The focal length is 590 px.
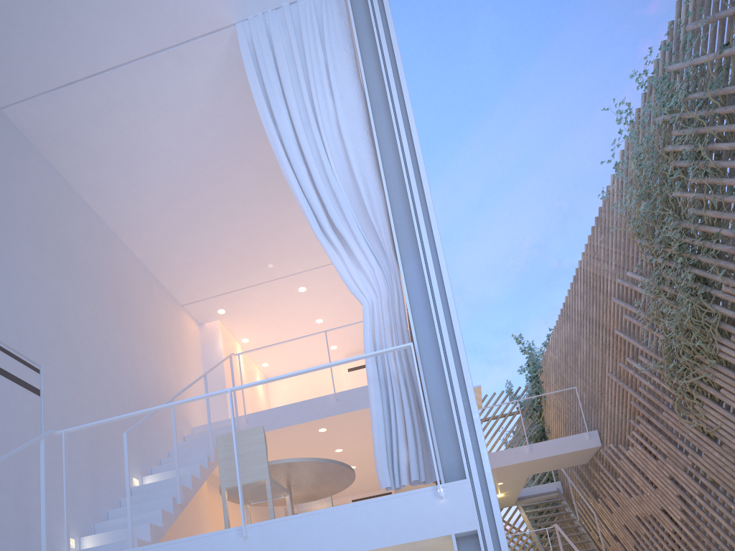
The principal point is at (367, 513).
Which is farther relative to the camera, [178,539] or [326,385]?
[326,385]

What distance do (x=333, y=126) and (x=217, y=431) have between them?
2113 mm

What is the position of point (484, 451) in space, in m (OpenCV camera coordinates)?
(0.37, -0.19, 1.85)

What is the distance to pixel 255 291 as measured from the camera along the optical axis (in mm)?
4477

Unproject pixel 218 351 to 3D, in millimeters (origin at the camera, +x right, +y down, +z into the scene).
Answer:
(-1179, -1275, 4676)

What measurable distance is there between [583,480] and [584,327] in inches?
65.0

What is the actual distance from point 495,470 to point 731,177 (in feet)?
10.3

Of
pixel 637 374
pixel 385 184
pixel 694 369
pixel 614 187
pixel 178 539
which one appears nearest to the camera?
pixel 178 539

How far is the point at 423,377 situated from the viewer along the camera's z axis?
6.44 ft

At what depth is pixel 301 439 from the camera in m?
4.35

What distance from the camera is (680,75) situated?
3382mm

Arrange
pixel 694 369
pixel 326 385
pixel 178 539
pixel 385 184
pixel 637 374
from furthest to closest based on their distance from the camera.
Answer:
pixel 326 385
pixel 637 374
pixel 694 369
pixel 385 184
pixel 178 539

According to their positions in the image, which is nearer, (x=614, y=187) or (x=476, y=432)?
(x=476, y=432)

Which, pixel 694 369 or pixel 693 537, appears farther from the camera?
pixel 693 537

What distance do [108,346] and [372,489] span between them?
299 cm

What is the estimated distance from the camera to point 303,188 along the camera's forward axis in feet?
7.72

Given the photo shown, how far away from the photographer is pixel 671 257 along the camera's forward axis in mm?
3809

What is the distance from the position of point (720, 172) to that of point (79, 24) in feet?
10.5

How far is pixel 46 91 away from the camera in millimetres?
2827

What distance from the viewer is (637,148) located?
375 cm

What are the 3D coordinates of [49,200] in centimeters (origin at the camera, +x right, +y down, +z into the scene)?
(-167, -164, 310)

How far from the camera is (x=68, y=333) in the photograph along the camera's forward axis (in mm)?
3032

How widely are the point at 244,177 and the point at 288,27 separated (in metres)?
0.99
